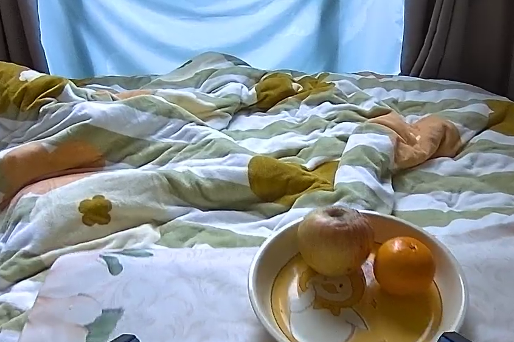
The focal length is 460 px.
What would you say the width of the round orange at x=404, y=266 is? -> 5.7 cm
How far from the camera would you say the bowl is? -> 43.9 cm
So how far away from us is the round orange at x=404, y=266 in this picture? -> 38.9 cm
